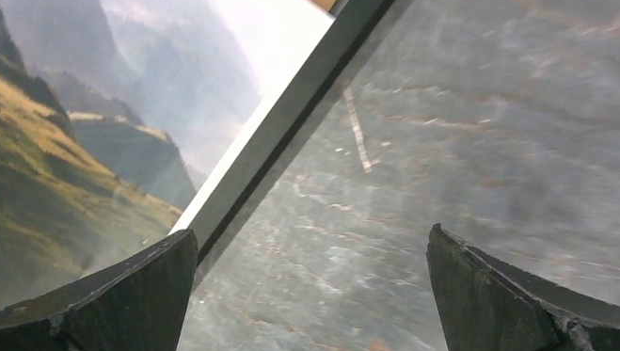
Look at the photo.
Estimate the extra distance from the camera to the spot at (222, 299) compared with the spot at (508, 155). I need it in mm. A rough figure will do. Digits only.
65
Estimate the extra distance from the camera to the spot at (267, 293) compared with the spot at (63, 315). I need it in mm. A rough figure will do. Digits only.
256
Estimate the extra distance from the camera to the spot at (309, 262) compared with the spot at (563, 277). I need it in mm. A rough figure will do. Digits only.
52
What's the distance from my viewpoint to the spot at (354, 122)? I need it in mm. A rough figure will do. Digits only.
307
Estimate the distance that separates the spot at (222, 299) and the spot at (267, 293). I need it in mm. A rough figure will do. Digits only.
42
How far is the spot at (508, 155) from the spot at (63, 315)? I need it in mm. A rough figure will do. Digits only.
275
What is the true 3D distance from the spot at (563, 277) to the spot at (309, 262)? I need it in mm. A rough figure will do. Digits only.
178
